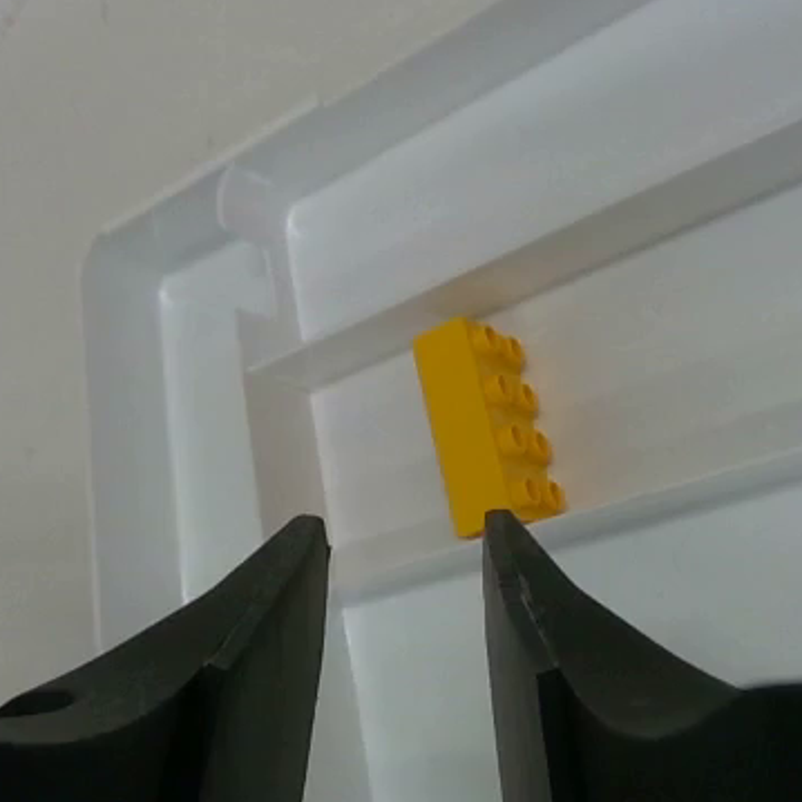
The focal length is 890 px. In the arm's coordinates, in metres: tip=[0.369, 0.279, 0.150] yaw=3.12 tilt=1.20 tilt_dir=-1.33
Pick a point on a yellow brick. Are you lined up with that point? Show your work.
Yellow brick: pixel (488, 427)
Spot straight below the gripper: (664, 573)
Offset right in the image ≈ -0.037 m
Offset up in the image ≈ 0.040 m
Image right, in the arm's axes = (cos(yaw), sin(yaw)) = (cos(3.12), sin(3.12)) = (-1.000, 0.022)
Image up, in the arm's axes = (-sin(yaw), cos(yaw)) = (-0.022, -1.000)
Move = offset right · image right + offset up · image up = -0.037 · (-1.000, 0.022) + 0.040 · (-0.022, -1.000) = (0.036, -0.041) m
Goal = tip + move = (0.369, 0.279) + (0.036, -0.041) = (0.405, 0.238) m
Distance to move = √(0.036² + (-0.041)²) = 0.055 m
Lined up (within 0.02 m)? 0.055 ≥ 0.02, so no
